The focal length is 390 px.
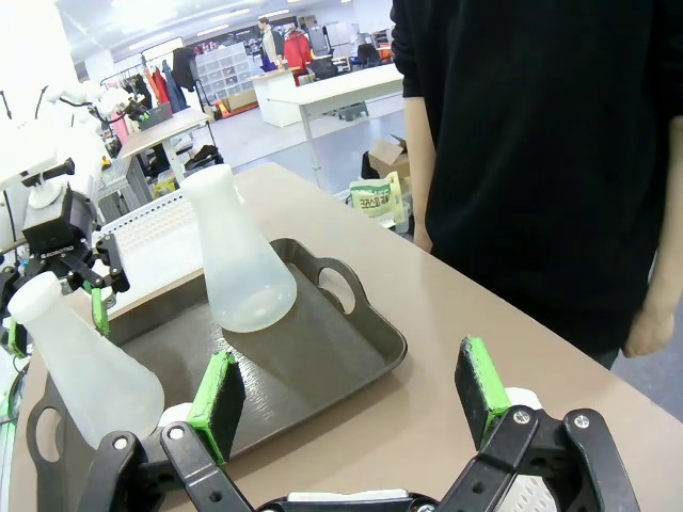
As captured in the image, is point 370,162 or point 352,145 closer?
point 370,162

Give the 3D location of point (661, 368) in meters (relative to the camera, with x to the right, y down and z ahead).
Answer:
(1.151, 0.379, 1.013)

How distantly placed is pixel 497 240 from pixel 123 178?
7.304ft

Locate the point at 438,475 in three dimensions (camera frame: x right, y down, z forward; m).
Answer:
(0.068, 0.149, 0.239)

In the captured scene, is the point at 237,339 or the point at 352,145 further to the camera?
the point at 352,145

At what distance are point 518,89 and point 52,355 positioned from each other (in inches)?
18.13

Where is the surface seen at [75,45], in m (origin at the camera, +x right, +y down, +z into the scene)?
(-3.768, -3.082, 3.861)

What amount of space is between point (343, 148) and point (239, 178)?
3.195m

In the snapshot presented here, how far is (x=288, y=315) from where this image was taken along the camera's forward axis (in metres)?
0.421

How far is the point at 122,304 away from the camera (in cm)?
51.6

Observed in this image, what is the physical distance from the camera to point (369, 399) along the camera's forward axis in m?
0.310

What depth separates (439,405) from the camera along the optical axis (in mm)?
288

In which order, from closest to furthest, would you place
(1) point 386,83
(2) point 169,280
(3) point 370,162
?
(2) point 169,280
(1) point 386,83
(3) point 370,162

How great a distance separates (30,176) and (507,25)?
44.9cm

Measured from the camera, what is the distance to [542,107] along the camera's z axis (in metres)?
0.290

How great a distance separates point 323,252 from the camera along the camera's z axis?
0.521m

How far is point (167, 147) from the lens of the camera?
7.027ft

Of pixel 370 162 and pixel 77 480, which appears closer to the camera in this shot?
pixel 77 480

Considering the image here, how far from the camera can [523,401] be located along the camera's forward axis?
3.83 inches

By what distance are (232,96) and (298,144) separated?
242.5cm

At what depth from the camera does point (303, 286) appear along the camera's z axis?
0.460 m

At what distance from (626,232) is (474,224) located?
0.170m

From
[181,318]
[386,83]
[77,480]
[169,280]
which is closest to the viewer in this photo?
[77,480]
